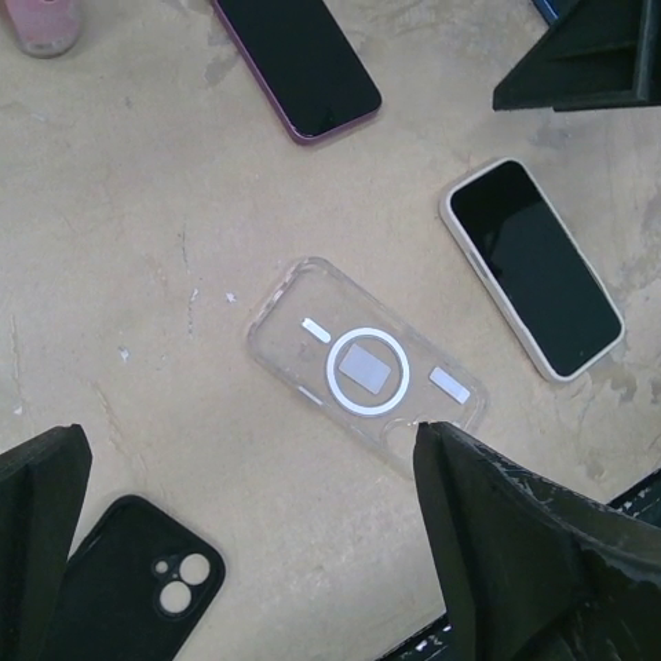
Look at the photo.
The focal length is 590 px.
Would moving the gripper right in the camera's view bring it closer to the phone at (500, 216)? Yes.
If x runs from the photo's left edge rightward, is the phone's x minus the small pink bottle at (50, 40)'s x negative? No.
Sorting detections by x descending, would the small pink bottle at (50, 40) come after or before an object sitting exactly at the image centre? After.
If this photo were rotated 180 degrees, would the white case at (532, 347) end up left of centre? Yes.
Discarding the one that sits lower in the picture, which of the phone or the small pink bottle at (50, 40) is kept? The small pink bottle.
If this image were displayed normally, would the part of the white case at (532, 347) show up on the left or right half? Right.
